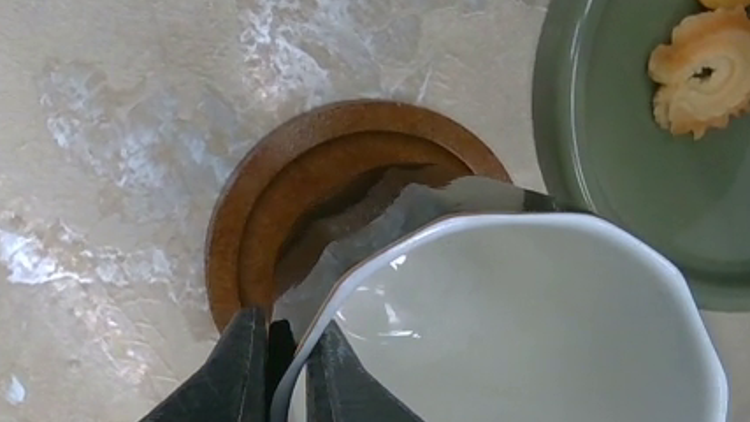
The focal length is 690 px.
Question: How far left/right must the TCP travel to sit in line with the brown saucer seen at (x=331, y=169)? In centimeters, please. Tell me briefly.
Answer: It comes to 1.2 cm right.

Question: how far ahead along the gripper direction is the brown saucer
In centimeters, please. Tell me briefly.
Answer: 7.7 cm.

